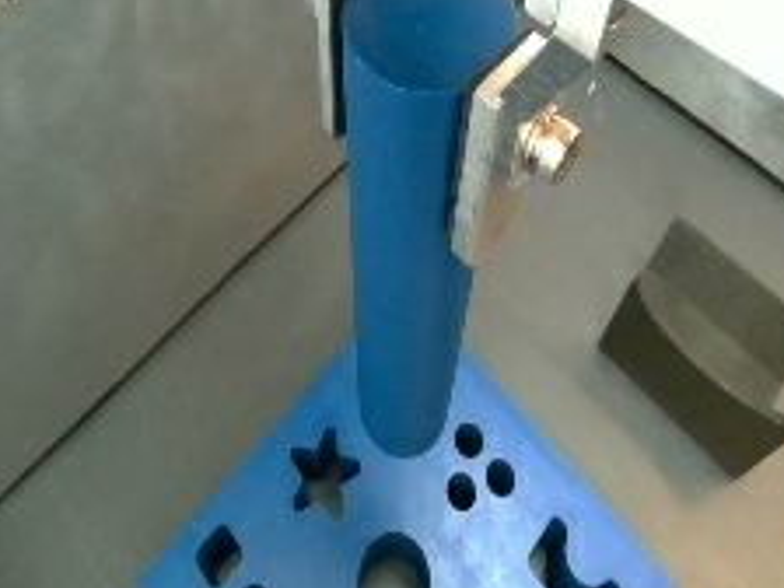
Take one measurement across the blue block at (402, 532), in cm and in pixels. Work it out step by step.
Real size ≈ 26.7 cm
Edge pixels: (183, 532), (628, 532)
Size in the image = 628 − 183 = 445 px
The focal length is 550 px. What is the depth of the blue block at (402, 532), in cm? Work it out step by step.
Distance = focal length × real size ÷ size in the image = 550 × 26.7 ÷ 445 = 33.0 cm
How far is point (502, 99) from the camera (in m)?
0.108
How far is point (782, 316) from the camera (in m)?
0.416
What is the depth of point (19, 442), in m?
0.381
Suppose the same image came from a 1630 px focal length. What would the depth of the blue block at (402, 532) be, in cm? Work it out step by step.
Distance = focal length × real size ÷ size in the image = 1630 × 26.7 ÷ 445 = 97.8 cm
